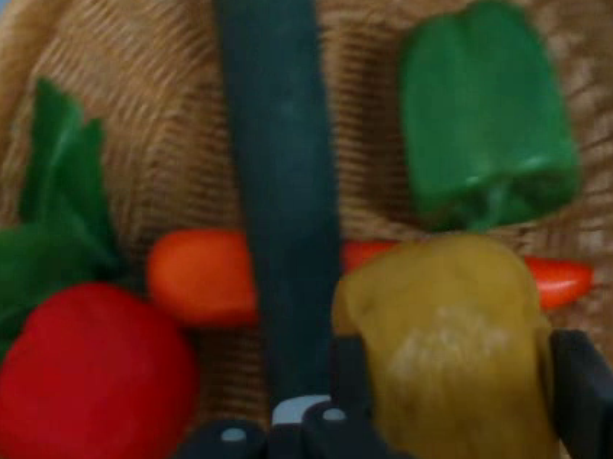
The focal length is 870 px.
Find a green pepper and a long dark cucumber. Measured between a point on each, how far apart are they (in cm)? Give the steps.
Green pepper: at (486, 113), depth ≈ 31.2 cm
Long dark cucumber: at (277, 178), depth ≈ 30.4 cm
Difference across the image ≈ 7.7 cm
Depth difference = 31.2 - 30.4 = 0.8 cm
Distance = sqrt(difference across the image^2 + depth difference^2) = sqrt(7.7^2 + 0.8^2) = 7.7 cm
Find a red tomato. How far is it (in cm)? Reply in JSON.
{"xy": [92, 391], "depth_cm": 30.6}
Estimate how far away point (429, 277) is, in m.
0.20
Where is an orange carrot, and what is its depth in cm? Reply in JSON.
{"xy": [199, 277], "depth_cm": 33.9}
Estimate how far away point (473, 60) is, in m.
0.32
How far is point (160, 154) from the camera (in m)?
0.39
